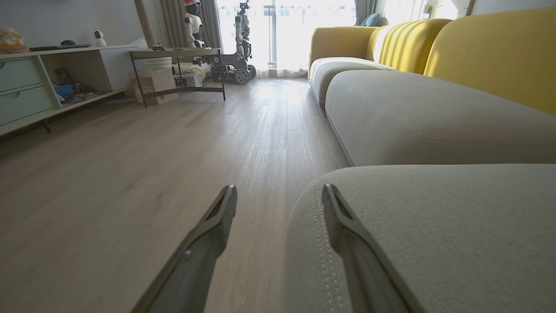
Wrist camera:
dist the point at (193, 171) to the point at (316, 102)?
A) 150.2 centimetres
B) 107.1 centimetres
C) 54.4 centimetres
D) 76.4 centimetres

A

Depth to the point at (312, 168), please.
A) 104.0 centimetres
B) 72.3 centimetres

A

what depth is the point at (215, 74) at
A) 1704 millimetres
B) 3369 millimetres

B

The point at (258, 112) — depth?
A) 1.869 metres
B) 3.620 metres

A

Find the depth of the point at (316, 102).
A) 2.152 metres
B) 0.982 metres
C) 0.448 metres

A

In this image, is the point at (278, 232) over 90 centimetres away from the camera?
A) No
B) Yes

A

